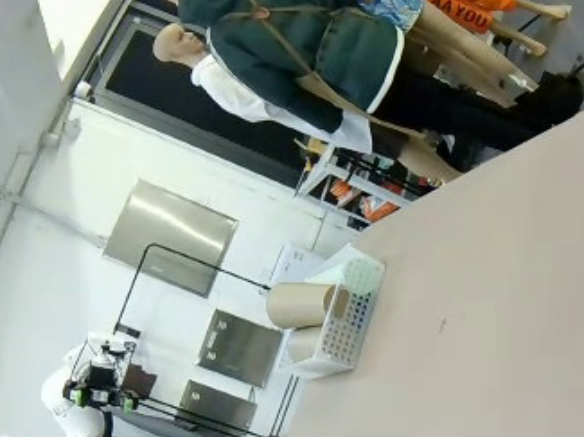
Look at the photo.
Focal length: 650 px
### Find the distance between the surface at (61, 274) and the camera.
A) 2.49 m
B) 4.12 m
B

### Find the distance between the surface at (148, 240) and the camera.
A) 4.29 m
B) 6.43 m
A

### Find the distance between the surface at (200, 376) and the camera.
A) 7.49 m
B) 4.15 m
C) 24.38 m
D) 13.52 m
B

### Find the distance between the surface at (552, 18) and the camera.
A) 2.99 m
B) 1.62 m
A

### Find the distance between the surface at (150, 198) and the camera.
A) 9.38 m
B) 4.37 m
B

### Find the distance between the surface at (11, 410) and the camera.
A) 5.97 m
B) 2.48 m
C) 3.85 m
C

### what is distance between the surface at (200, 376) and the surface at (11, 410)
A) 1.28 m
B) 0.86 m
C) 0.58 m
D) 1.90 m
A

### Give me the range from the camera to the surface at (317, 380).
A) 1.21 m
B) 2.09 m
A

